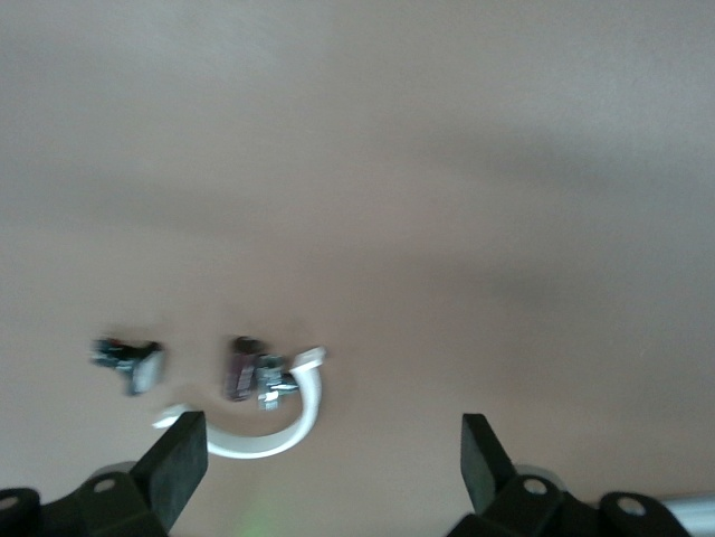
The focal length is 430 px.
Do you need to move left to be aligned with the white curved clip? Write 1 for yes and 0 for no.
1

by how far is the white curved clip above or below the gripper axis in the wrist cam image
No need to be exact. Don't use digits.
Down fifteen centimetres

